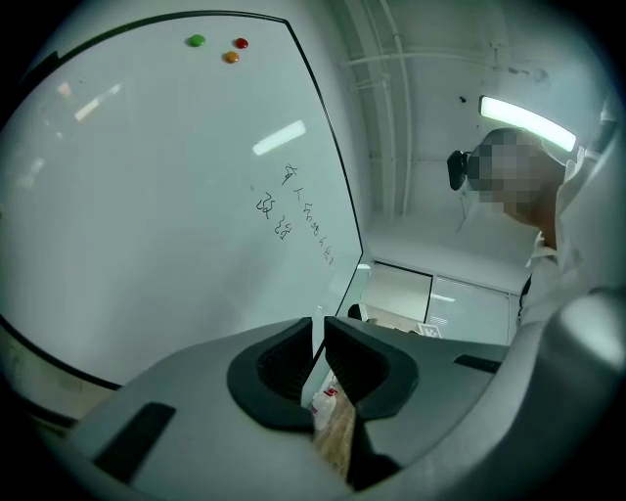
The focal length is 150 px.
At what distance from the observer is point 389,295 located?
2266 millimetres

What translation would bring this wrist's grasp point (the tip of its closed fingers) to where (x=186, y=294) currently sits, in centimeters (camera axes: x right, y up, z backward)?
(-22.0, -2.5, -8.4)

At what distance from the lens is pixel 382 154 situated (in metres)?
1.740

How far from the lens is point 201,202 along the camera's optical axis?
0.200 meters

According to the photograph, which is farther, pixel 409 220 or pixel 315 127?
pixel 409 220

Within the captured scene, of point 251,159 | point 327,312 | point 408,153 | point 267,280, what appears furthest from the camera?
point 408,153

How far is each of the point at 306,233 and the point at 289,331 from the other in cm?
37.2

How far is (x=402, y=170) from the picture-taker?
1.913 metres

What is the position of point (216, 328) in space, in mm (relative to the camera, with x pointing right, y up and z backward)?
(-195, -163, -242)

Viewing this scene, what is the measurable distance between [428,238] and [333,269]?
7.976 ft

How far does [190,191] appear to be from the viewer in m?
0.181

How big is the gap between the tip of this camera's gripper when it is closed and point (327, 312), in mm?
622

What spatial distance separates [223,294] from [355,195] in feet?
6.137

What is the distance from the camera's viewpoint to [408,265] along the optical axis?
207.6 centimetres

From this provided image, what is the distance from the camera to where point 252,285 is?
0.308 metres

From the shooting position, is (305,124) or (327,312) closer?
(305,124)

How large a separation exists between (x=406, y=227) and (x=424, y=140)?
1.430m

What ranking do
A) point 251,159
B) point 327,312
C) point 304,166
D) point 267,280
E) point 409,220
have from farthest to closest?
point 409,220
point 327,312
point 304,166
point 267,280
point 251,159

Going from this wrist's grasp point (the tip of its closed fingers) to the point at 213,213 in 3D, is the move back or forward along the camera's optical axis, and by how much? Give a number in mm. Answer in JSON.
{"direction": "forward", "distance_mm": 110}

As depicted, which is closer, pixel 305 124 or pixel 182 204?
pixel 182 204

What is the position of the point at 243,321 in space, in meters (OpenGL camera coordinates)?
(-0.161, -0.168, -0.294)

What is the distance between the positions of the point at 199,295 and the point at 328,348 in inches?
9.47

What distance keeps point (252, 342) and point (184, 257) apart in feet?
0.707

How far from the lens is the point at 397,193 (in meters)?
2.242

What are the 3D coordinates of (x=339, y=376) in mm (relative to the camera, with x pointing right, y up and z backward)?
(18, -91, -83)

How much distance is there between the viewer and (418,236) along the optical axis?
2.237m

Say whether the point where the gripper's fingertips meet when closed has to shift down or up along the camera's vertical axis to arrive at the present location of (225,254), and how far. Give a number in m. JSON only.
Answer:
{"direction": "up", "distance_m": 0.039}
